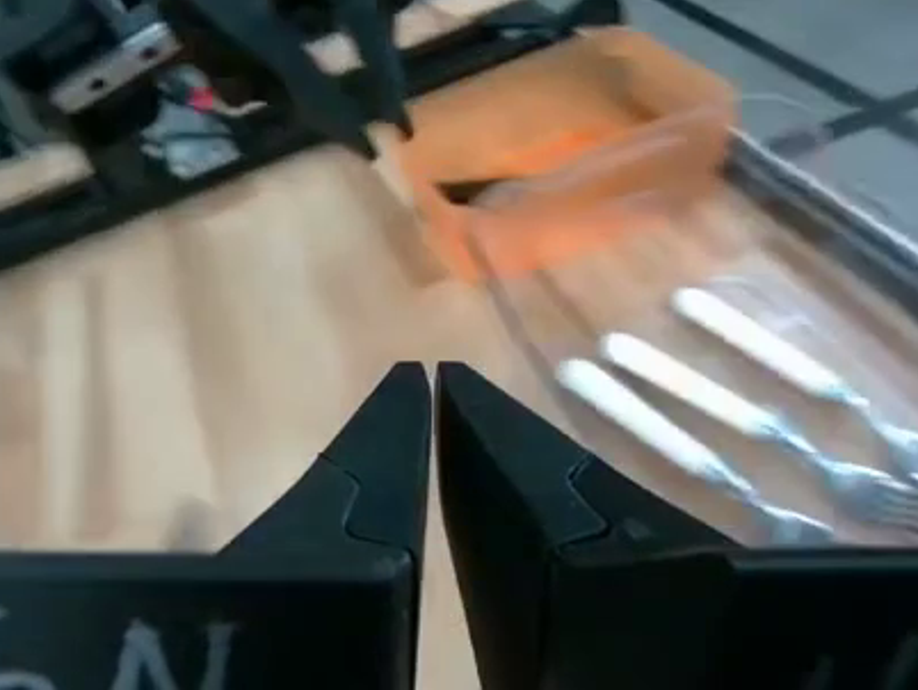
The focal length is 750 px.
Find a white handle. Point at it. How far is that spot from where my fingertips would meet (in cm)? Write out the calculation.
Where the fingertips would meet: pixel (443, 400), depth ~ 10.9 cm
White handle: pixel (588, 380), depth ~ 37.2 cm
Ahead = object depth - fingertip depth = 37.2 - 10.9 = 26.3 cm
Right of the fingertips ~ 9.8 cm
Down from the fingertips ~ 3.5 cm
Distance = sqrt(ahead**2 + right**2 + down**2) = sqrt(26.3**2 + 9.8**2 + 3.5**2) = 28.3 cm
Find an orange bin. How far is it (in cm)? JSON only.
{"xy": [601, 115], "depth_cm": 54.4}
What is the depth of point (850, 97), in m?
1.838
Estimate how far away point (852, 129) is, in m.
1.754
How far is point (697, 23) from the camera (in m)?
2.263
